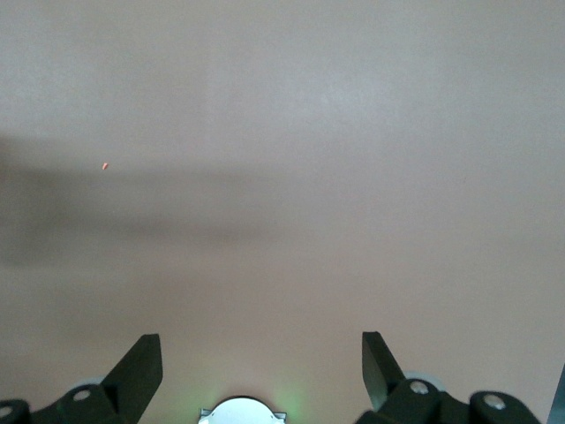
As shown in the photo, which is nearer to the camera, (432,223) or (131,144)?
(131,144)

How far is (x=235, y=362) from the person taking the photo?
2.352ft

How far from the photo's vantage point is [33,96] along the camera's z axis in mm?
581

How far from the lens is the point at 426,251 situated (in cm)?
66.0

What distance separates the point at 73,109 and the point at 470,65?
68.7 cm

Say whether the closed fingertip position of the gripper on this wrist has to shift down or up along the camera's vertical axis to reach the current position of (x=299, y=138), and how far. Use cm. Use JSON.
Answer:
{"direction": "up", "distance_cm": 19.2}

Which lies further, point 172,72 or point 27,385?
point 27,385

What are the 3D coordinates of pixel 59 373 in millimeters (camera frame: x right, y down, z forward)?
(-478, 339, 718)

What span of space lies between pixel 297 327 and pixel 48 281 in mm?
500

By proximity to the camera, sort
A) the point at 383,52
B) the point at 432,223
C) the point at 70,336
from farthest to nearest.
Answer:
the point at 70,336, the point at 432,223, the point at 383,52

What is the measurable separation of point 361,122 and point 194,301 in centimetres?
46.7

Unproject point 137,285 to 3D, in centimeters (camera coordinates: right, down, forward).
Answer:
(-29.1, 14.3, 67.0)

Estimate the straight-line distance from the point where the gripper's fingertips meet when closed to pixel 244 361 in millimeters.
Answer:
612

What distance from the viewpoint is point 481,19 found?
1.837 ft

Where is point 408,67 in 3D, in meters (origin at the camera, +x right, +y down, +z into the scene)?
(0.210, -0.248, 0.577)

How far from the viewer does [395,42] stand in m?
0.57

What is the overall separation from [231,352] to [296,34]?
2.035 feet

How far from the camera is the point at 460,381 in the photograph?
0.74 m

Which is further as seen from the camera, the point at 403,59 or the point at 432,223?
the point at 432,223

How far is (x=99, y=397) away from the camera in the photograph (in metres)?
0.10

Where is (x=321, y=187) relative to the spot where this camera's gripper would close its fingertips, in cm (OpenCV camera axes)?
(7.9, -10.7, 46.3)

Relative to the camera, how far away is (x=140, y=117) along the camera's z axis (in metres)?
0.59

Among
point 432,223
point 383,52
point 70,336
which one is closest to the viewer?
point 383,52

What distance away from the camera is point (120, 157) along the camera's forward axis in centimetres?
60.9

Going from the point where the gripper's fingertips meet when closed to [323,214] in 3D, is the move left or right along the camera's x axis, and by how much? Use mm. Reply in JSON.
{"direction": "right", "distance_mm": 83}

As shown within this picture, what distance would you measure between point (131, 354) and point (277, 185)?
1.667ft
